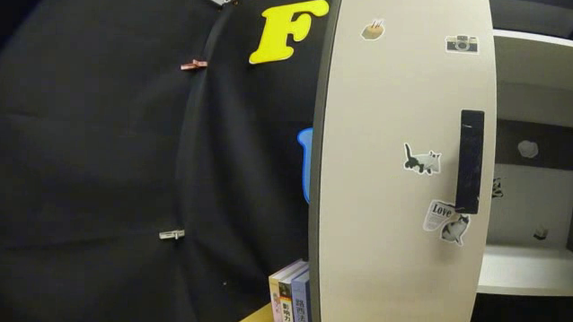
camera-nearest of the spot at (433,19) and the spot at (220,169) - the spot at (433,19)
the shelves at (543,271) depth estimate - 12.1 inches
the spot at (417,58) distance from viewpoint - 14.5 inches
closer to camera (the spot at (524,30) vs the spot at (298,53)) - the spot at (524,30)
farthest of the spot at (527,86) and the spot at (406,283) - the spot at (527,86)
